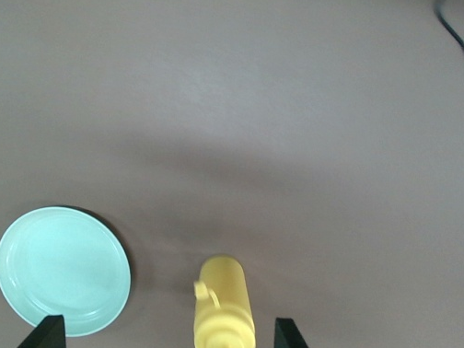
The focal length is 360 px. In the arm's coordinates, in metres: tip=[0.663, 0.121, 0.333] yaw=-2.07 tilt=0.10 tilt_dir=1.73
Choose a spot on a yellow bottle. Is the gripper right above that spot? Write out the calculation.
Yellow bottle: pixel (224, 321)
Going straight down, the gripper lands at: (206, 196)
Offset right in the image: about 0.024 m
Offset up in the image: about -0.095 m
Image right, in the arm's axes = (cos(yaw), sin(yaw)) = (cos(-2.07), sin(-2.07)) = (-0.479, -0.878)
Image up, in the arm's axes = (-sin(yaw), cos(yaw)) = (0.878, -0.479)
Move = offset right * image right + offset up * image up = 0.024 * (-0.479, -0.878) + (-0.095) * (0.878, -0.479) = (-0.095, 0.024) m
Target = tip + move = (0.663, 0.121) + (-0.095, 0.024) = (0.568, 0.145) m
Length of the move = sqrt((-0.095)^2 + 0.024^2) = 0.098 m
Lined up (within 0.02 m)? 0.098 >= 0.02, so no
